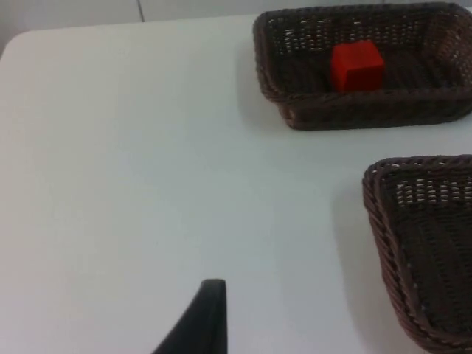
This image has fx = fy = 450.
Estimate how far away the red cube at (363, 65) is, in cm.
56.0
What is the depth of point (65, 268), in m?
0.454
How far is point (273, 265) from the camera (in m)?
0.447
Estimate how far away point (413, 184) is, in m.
0.455
